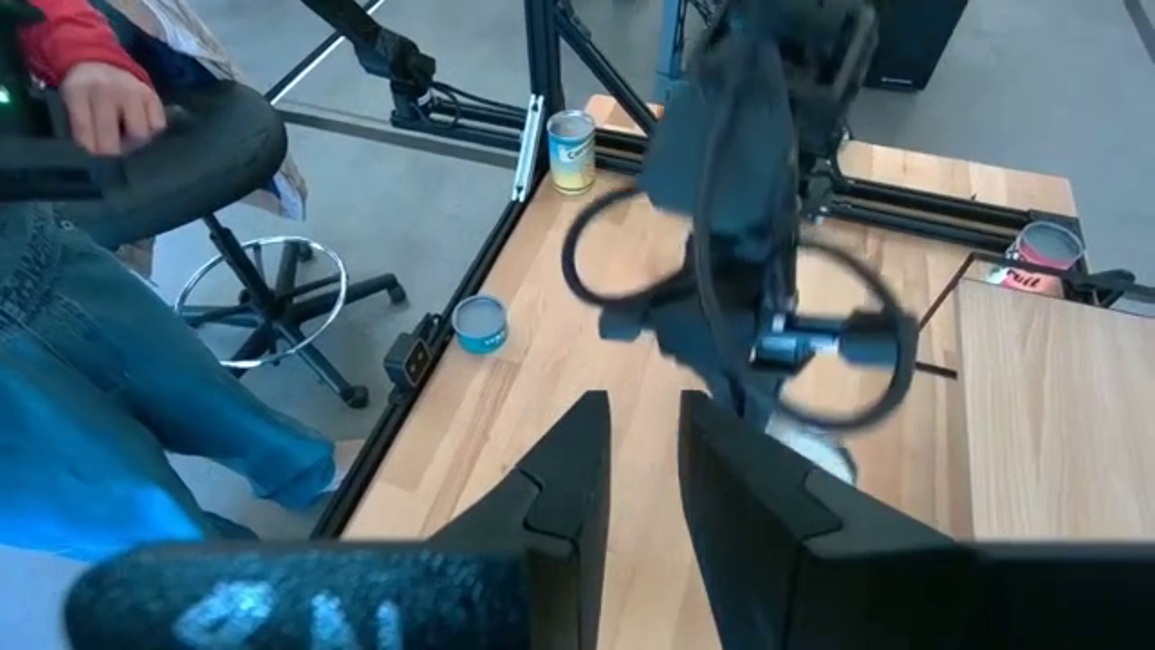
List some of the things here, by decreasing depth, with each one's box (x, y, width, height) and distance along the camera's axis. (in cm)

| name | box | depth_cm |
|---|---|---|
| black computer case | [864, 0, 103, 92] | 221.9 |
| black stool | [61, 81, 345, 327] | 115.8 |
| blue tin can | [547, 110, 49, 85] | 80.2 |
| blue tin can | [451, 294, 56, 60] | 69.5 |
| light wooden board | [345, 173, 626, 477] | 65.0 |
| light wooden board | [956, 282, 199, 258] | 48.4 |

